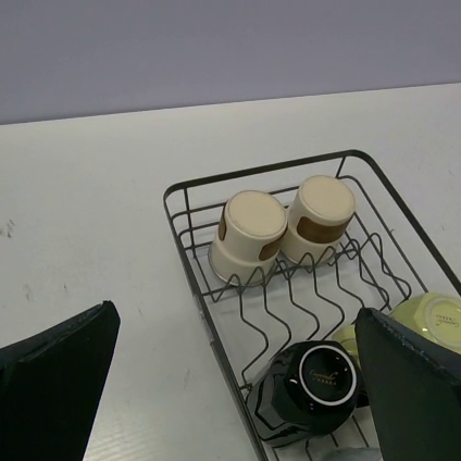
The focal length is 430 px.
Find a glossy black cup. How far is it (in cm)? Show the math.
Pixel: (302, 396)
Endpoints: (291, 346), (315, 435)
Apparent size = √((315 − 291)² + (435 − 346)²) = 92 px
Physical size ≈ 7.2 cm
Depth = focal length × physical size / apparent size = 430 × 7.2 / 92 = 33.7 cm
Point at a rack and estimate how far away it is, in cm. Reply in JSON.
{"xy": [302, 303], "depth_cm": 50.9}
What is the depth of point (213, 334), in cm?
44.1
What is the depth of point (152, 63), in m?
0.562
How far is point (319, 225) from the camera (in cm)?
44.8
